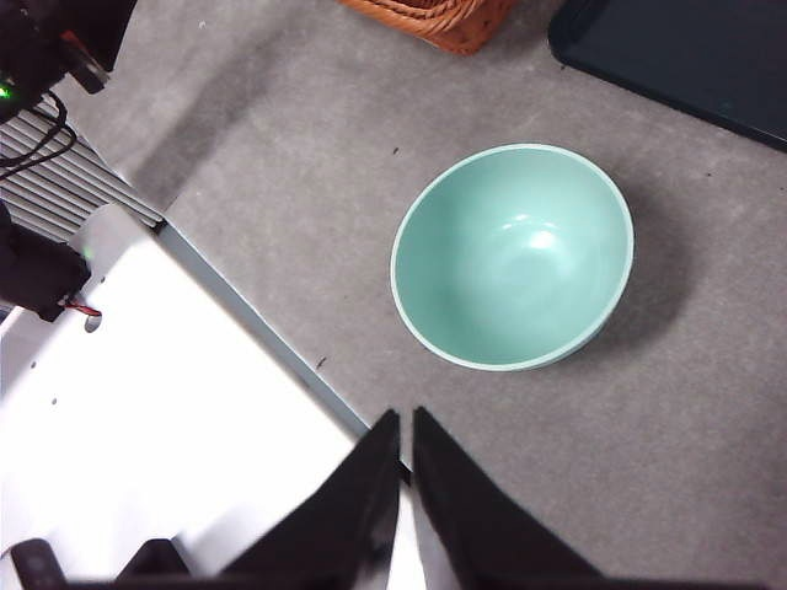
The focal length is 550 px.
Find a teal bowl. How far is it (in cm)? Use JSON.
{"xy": [512, 256], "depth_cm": 32.7}
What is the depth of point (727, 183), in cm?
29.3
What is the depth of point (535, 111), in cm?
35.6
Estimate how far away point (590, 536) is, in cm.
26.5
